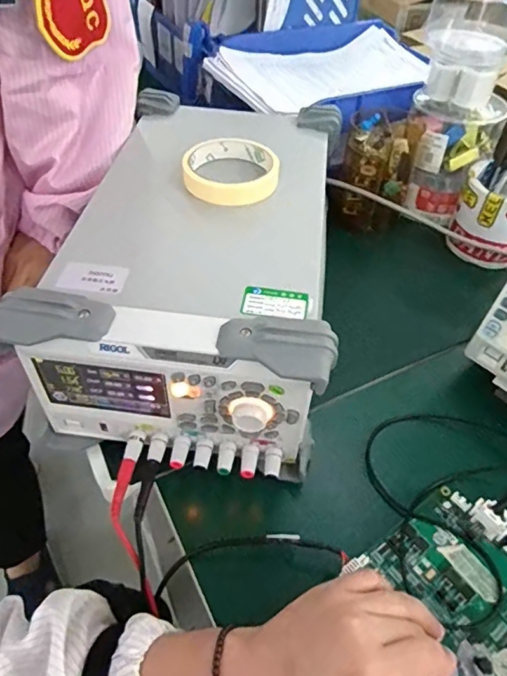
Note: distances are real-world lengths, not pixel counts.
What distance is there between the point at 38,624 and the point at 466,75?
2.312 feet

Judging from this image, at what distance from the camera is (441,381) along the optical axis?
52.9 centimetres

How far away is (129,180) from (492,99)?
477mm

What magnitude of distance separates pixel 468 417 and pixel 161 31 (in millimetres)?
948

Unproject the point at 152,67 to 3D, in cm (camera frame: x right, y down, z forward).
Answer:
(-22.3, -60.0, 112.7)

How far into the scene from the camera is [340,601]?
31.6 centimetres

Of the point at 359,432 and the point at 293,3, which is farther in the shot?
the point at 293,3

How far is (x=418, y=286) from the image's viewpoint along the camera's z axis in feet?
2.183

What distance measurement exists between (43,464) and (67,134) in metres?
0.965

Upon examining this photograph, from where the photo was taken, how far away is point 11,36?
48.8 centimetres

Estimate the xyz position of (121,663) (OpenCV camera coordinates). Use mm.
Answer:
(-88, 217, 339)

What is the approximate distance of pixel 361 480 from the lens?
44.8 centimetres

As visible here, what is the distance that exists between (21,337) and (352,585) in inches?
10.89

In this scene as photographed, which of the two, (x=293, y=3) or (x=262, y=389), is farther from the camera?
(x=293, y=3)

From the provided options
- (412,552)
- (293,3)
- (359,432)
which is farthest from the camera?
(293,3)

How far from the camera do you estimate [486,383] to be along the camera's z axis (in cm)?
52.8

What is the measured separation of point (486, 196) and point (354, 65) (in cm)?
40.1

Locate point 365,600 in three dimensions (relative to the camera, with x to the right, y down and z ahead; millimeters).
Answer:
(71, 166, 323)

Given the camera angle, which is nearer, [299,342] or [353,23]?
[299,342]

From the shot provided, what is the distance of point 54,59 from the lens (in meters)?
0.509

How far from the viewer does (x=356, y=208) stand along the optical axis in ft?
2.293

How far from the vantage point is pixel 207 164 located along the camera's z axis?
522 mm

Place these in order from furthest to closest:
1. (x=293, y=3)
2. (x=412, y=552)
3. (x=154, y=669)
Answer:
(x=293, y=3) > (x=412, y=552) > (x=154, y=669)
